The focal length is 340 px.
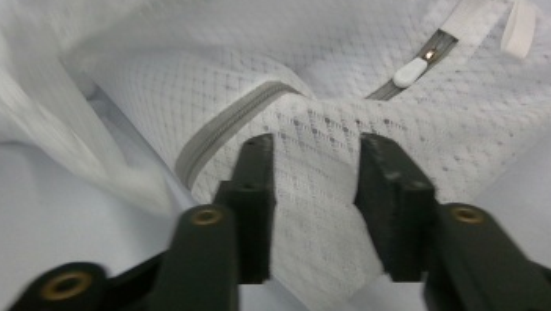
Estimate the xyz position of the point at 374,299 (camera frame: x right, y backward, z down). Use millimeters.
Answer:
(37, -124, 53)

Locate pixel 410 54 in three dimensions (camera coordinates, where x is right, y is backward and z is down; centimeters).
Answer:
(7.2, -17.8, -5.4)

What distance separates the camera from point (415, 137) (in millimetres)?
140

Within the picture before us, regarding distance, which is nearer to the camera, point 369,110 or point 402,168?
point 402,168

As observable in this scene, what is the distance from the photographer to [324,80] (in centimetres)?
18.8

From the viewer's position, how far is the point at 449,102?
0.161m

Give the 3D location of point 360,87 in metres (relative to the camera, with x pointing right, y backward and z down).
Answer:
(0.046, -0.181, -0.037)

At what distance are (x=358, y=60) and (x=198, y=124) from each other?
9.8 centimetres

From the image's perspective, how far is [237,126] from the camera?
137 millimetres

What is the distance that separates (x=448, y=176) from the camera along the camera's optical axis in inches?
5.34

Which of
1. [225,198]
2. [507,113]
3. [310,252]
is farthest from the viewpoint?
[507,113]

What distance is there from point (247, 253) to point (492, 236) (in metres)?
0.050

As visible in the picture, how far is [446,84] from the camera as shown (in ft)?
0.543

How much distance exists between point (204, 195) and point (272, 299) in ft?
0.169

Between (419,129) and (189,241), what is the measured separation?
0.111 meters

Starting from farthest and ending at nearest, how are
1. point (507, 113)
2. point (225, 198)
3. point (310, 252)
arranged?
1. point (507, 113)
2. point (310, 252)
3. point (225, 198)

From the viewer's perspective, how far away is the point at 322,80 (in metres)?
0.188

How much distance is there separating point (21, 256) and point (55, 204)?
29 mm

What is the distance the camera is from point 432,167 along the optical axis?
138mm

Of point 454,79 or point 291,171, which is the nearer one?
point 291,171

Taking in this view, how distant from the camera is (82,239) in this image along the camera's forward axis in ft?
0.584

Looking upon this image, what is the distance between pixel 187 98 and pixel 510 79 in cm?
15.3

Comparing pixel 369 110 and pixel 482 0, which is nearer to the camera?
pixel 369 110
